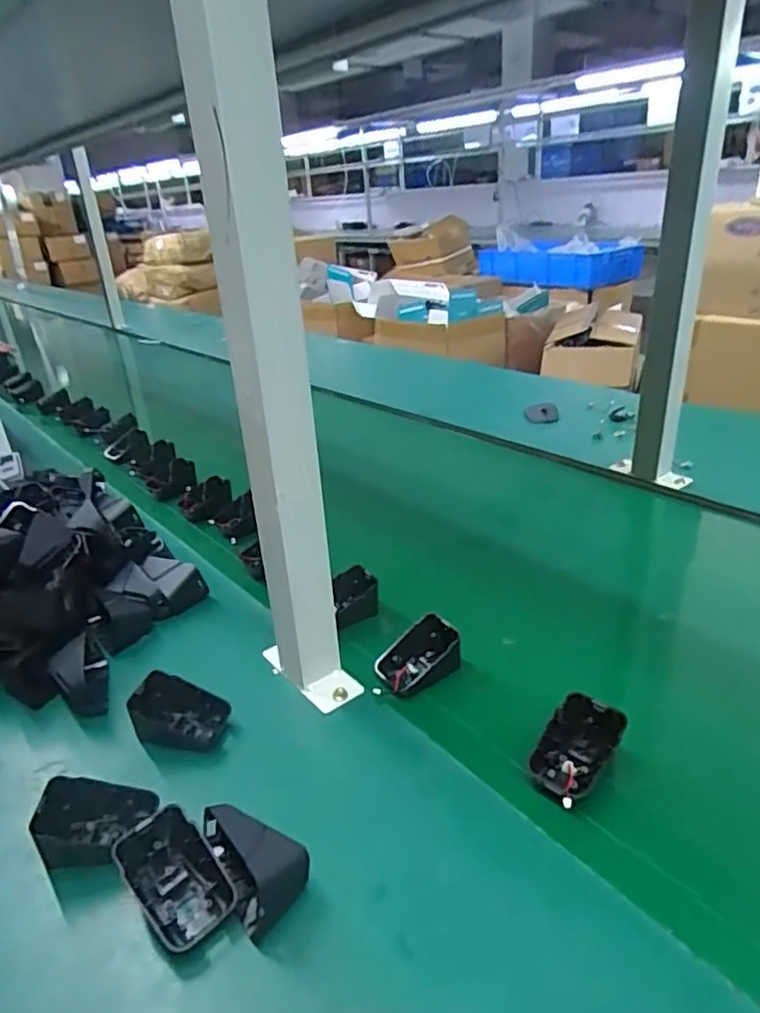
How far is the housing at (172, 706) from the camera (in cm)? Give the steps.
Endpoints: (130, 696), (223, 740)
Physical size ≈ 8.0 cm
Apparent size = sqrt((223 - 130)^2 + (740 - 696)^2) = 103 px
Focal length ≈ 640 px
Depth = focal length * physical size / apparent size = 640 * 8.0 / 103 = 49.7 cm
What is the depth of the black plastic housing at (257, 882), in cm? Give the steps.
Endpoints: (206, 807), (261, 941)
Physical size ≈ 8.8 cm
Apparent size = sqrt((261 - 206)^2 + (941 - 807)^2) = 145 px
Depth = focal length * physical size / apparent size = 640 * 8.8 / 145 = 38.8 cm
